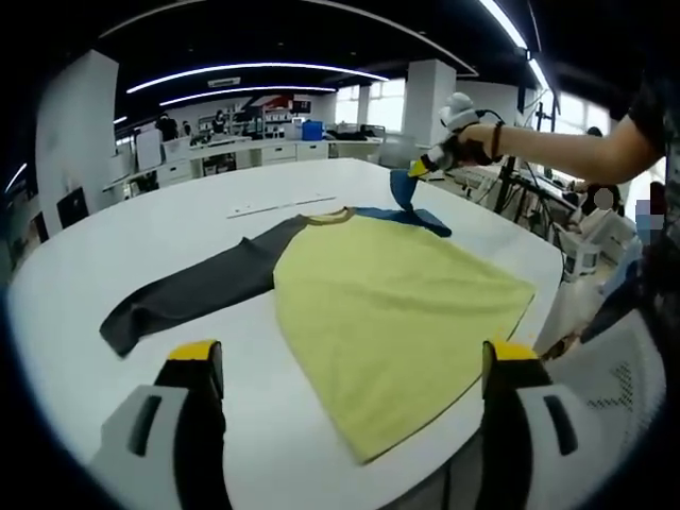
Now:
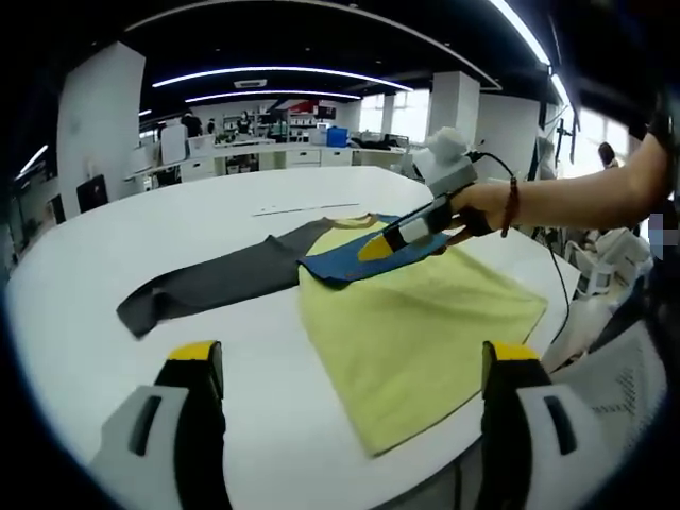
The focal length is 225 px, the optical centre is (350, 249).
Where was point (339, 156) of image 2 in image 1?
[315, 150]
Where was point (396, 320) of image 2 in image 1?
[377, 318]
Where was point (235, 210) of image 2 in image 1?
[210, 214]
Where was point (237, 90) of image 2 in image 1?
[211, 90]
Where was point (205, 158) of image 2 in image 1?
[181, 161]
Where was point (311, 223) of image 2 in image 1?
[286, 222]
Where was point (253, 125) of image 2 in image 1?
[228, 124]
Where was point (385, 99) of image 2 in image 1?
[360, 90]
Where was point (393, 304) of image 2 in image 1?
[372, 301]
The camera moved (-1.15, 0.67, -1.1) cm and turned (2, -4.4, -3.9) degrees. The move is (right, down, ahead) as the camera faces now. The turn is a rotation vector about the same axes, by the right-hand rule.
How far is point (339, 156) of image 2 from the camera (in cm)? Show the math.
Same point in image 1: (315, 150)
Lens distortion: too large to triangulate
Estimated depth ≈ 247.0 cm
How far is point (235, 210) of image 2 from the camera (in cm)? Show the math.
Same point in image 1: (210, 214)
Lens distortion: too large to triangulate
Estimated depth ≈ 52.7 cm
